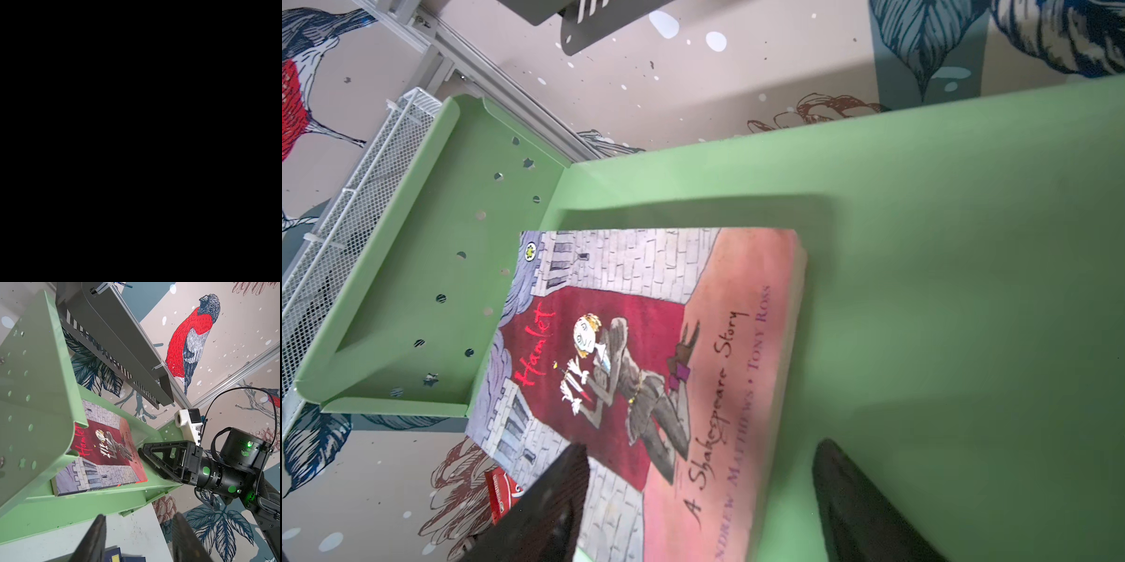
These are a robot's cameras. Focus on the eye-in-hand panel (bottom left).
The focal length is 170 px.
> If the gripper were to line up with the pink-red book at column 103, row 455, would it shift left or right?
left
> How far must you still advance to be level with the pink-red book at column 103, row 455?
13.8 cm
